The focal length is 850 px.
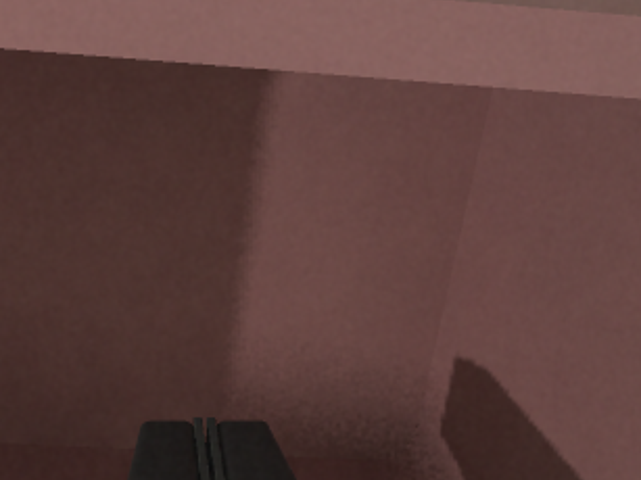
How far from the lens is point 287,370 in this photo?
0.558ft

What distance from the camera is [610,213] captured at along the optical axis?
4.83 inches

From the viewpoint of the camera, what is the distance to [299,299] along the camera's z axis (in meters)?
0.165

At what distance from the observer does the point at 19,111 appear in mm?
138
